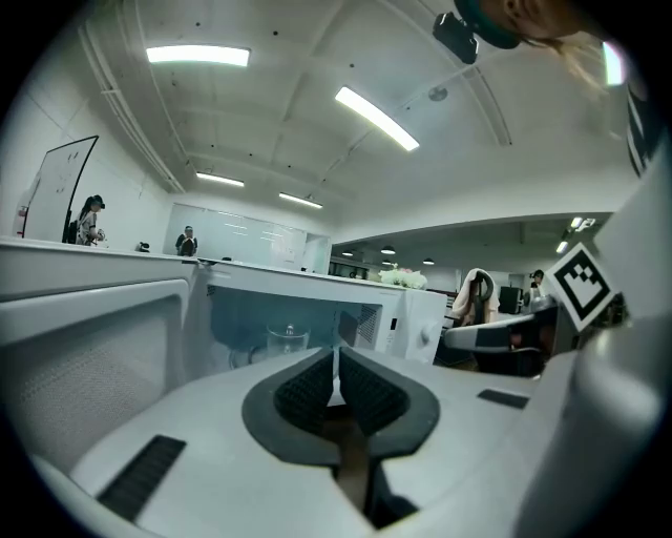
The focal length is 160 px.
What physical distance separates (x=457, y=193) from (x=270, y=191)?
5.411 meters

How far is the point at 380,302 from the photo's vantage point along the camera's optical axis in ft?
0.906

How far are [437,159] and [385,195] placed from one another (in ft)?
5.151

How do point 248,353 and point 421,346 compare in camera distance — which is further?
point 248,353

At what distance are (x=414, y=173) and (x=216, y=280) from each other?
416.1 centimetres

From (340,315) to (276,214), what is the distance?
18.181 ft

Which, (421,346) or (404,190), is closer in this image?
(421,346)

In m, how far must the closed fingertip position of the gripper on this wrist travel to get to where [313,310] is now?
0.395

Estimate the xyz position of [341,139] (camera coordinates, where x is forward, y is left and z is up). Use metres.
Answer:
(2.874, -0.120, 2.818)

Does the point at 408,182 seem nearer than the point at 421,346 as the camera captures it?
No

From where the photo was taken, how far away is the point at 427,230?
9.798 ft

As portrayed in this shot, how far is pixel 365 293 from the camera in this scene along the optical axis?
0.872 ft

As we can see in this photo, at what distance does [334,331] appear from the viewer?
0.485 metres

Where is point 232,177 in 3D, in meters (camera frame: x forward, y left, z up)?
(4.297, 3.444, 3.070)

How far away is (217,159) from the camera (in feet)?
10.773

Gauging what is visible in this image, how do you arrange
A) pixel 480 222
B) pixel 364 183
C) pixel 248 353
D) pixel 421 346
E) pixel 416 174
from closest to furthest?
pixel 421 346, pixel 248 353, pixel 480 222, pixel 416 174, pixel 364 183

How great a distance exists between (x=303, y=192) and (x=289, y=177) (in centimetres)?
104.4

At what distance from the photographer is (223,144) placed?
2.993m

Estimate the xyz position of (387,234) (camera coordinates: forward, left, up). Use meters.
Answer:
(3.835, -1.300, 0.866)

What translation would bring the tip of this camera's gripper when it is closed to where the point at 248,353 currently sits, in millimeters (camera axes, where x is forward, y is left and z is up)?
(218, 219, -150)

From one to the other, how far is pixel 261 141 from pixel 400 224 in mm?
3901

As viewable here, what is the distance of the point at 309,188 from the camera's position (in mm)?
4920

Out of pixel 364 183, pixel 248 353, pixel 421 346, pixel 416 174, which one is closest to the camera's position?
pixel 421 346

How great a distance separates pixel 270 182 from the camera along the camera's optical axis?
4.705 m

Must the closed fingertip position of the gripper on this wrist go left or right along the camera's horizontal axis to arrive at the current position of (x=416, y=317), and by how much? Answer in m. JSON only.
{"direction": "right", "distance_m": 0.138}

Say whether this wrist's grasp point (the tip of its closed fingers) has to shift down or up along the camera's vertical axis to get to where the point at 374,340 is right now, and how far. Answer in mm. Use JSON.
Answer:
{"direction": "down", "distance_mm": 83}

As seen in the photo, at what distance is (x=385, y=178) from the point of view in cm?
393.1
